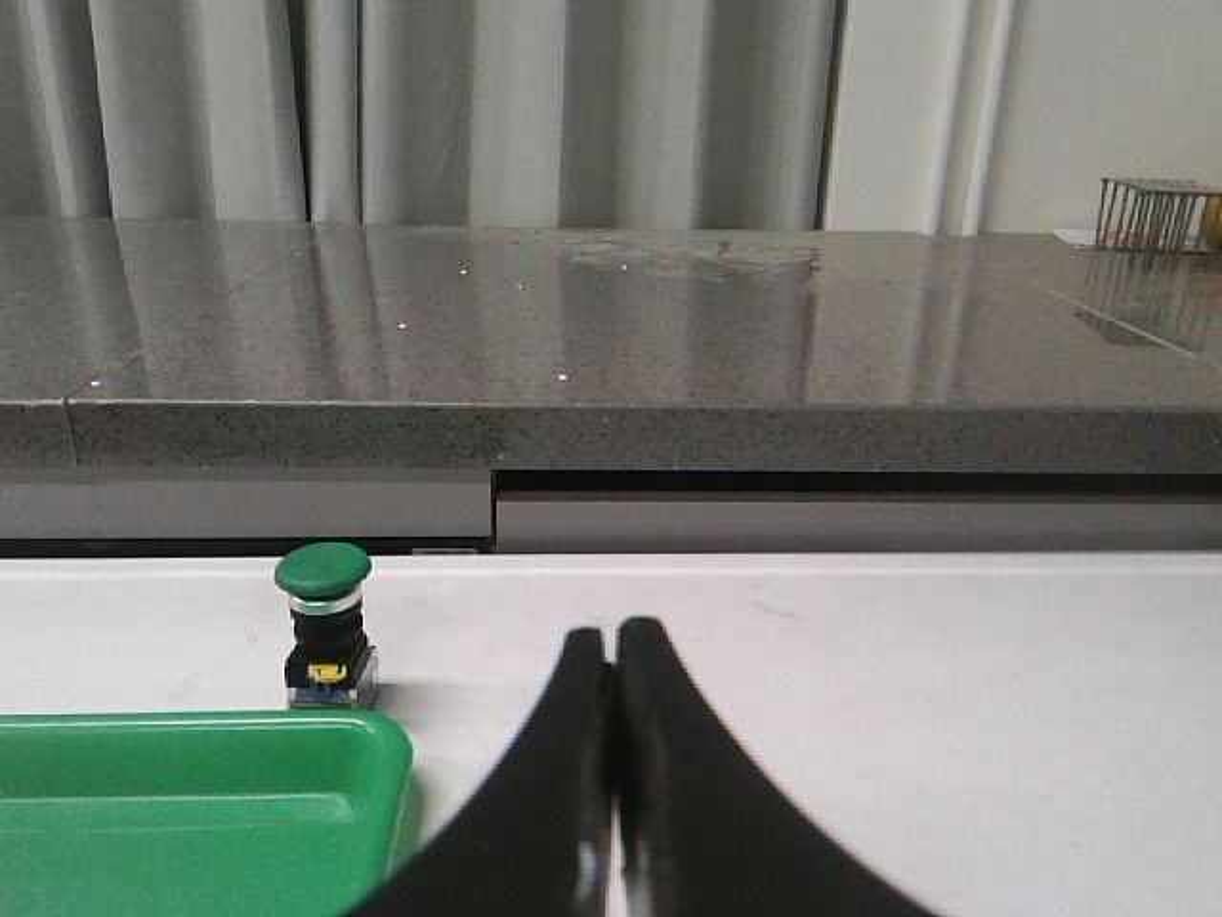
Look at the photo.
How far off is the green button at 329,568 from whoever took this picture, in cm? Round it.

39 cm.

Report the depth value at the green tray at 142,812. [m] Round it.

0.37 m.

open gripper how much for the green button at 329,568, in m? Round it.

0.04 m.

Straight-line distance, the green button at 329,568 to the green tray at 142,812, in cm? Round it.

11 cm.

